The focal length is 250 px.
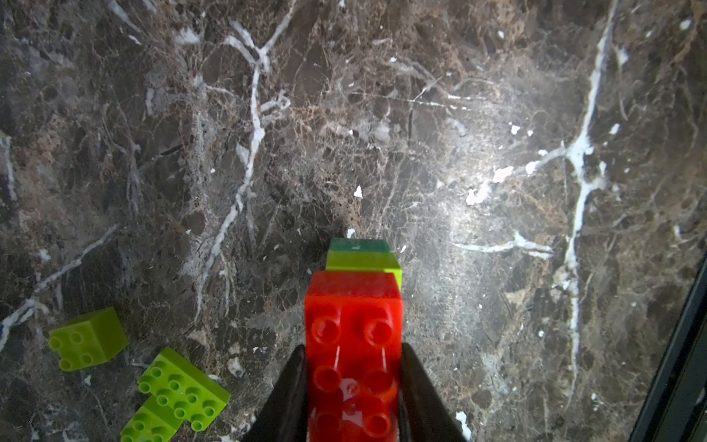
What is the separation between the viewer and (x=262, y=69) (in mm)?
162

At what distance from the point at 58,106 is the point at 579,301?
1.289 feet

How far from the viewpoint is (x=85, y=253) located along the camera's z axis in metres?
0.18

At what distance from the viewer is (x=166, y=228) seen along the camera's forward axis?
0.18 m

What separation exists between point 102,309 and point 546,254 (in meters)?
0.33

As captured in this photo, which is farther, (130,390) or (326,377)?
(130,390)

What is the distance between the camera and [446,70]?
0.16 m

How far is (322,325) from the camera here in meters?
0.08

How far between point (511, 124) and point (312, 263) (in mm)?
165

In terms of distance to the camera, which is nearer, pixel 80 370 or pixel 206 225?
pixel 206 225

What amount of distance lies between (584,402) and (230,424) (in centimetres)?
29.2

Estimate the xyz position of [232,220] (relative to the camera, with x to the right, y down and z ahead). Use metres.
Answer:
(-0.083, 0.004, 0.179)

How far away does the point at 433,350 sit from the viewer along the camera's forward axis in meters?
0.20

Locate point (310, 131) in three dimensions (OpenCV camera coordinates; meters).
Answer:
(-0.025, -0.053, 0.168)

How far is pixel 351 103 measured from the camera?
0.17m

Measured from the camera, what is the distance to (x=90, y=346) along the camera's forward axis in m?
0.17
